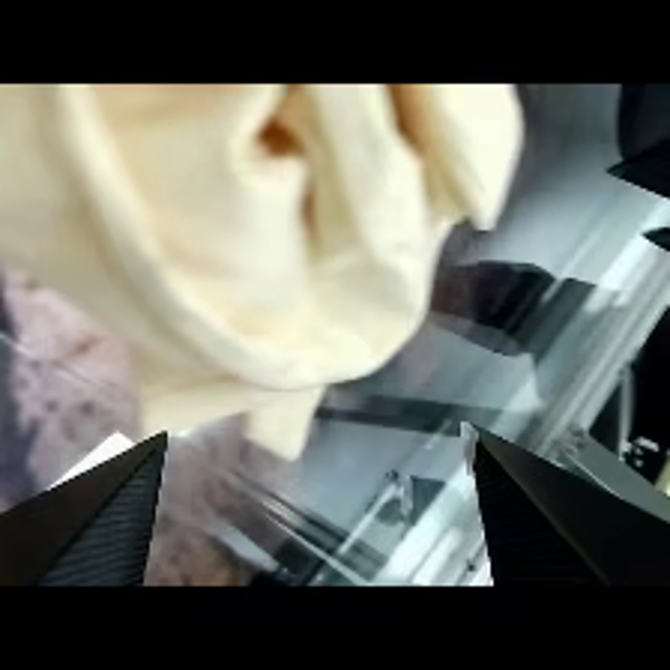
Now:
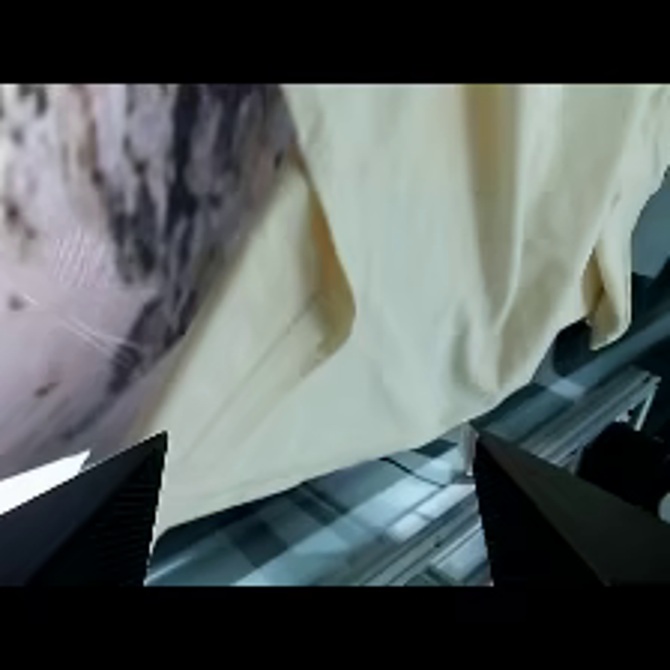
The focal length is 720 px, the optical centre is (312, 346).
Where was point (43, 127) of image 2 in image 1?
out of view
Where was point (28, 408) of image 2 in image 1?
out of view
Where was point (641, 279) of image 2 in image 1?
[644, 157]
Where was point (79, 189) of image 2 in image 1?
out of view
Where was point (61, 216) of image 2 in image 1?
out of view
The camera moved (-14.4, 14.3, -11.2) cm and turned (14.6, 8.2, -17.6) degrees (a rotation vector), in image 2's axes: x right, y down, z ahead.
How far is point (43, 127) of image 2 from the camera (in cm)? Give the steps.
In image 1: out of view, so can't triangulate
Depth by eye ~ 22.5 cm
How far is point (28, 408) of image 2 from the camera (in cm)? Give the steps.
In image 1: out of view, so can't triangulate
Depth by eye ~ 26.5 cm
